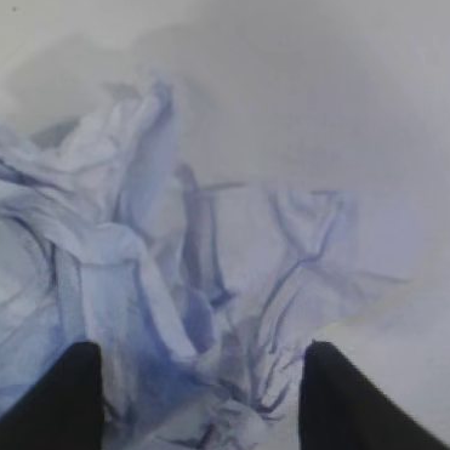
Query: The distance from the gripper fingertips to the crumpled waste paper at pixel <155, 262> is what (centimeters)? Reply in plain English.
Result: The distance from the fingertips to the crumpled waste paper at pixel <155, 262> is 2.7 centimeters.
